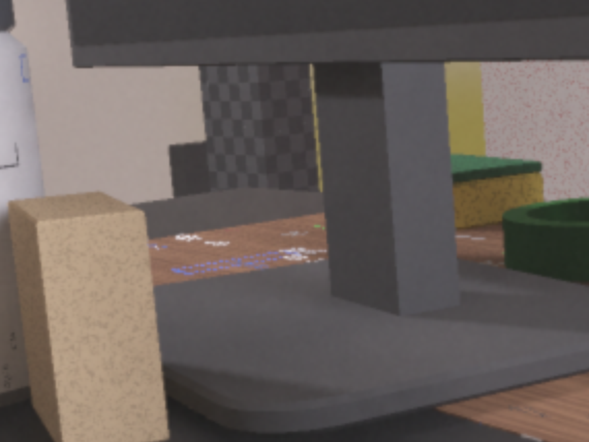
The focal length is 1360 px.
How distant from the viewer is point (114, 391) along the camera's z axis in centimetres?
38.7

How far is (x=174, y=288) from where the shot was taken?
0.578 metres

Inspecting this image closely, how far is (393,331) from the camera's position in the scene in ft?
1.504

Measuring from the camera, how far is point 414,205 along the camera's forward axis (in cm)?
48.0

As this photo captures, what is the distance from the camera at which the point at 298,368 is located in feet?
1.374

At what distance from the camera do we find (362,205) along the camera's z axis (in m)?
0.497

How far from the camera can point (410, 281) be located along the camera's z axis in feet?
1.583
